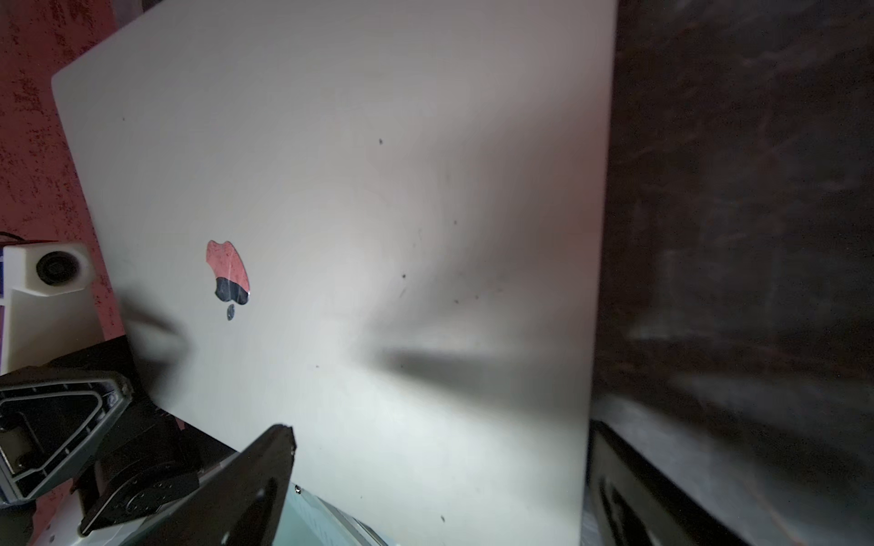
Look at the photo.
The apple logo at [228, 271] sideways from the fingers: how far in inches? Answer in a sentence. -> I'd say 3.8 in left.
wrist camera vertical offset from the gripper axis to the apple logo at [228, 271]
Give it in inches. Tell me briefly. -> 0.9 in up.
